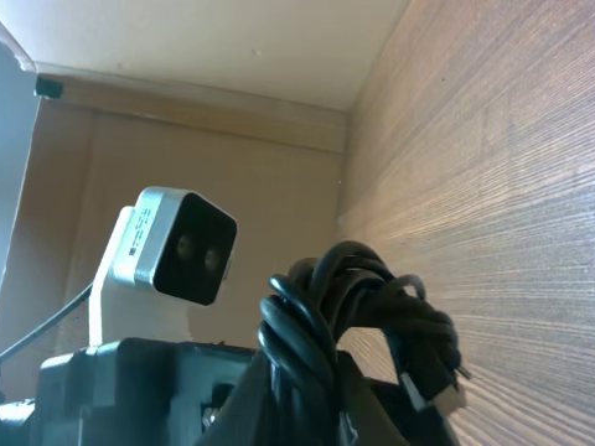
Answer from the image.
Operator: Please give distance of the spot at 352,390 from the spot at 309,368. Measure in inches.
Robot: 0.4 in
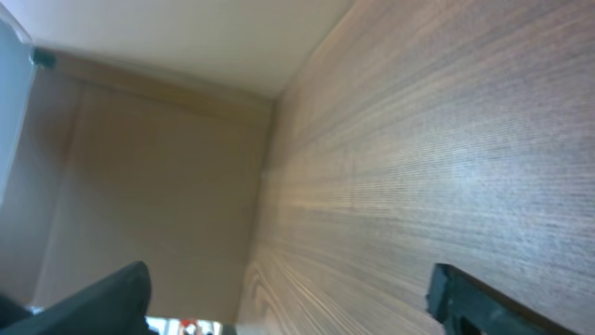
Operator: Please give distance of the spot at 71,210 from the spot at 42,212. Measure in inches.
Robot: 3.0 in
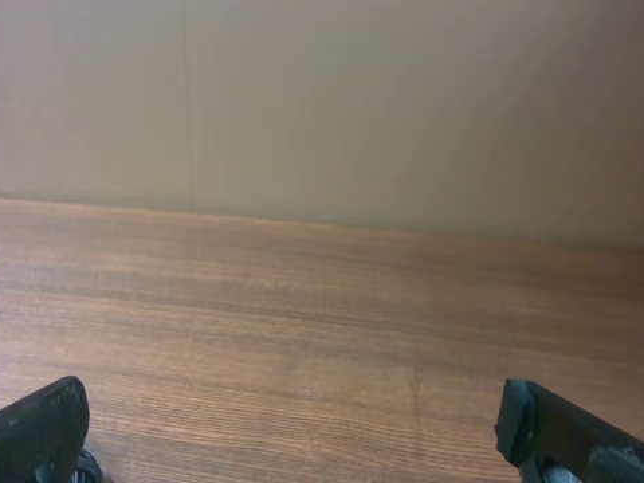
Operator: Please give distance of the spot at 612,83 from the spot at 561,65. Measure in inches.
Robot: 2.6 in
